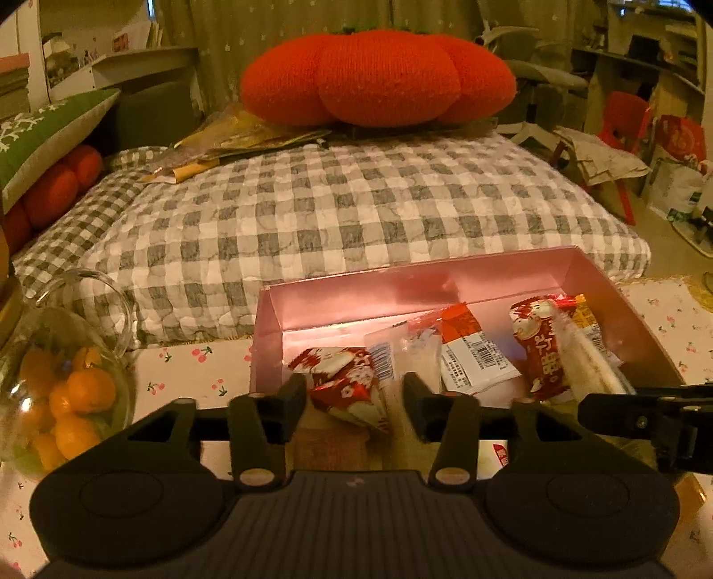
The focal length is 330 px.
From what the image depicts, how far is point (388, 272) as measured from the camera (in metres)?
0.223

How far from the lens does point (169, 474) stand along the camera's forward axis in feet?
0.178

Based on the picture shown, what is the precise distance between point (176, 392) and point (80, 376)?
7.4cm

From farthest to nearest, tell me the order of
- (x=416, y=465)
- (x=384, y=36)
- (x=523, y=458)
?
(x=384, y=36) > (x=416, y=465) > (x=523, y=458)

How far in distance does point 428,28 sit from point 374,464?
191.8 cm

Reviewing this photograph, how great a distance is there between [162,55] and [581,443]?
5.720 feet

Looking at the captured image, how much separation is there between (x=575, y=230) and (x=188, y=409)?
0.310 meters

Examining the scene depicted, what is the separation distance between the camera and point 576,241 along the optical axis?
0.245 metres

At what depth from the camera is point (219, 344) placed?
239 mm

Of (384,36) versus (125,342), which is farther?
(384,36)

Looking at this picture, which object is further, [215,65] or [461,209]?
[215,65]

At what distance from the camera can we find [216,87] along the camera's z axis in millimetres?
1437

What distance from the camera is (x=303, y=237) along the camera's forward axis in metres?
0.236

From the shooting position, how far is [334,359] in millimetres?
183

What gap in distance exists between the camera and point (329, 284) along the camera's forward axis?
222 mm

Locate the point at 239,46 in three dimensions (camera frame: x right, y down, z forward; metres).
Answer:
(-0.607, -1.356, 1.291)

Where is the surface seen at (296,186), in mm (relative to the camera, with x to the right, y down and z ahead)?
(-49, -98, 268)
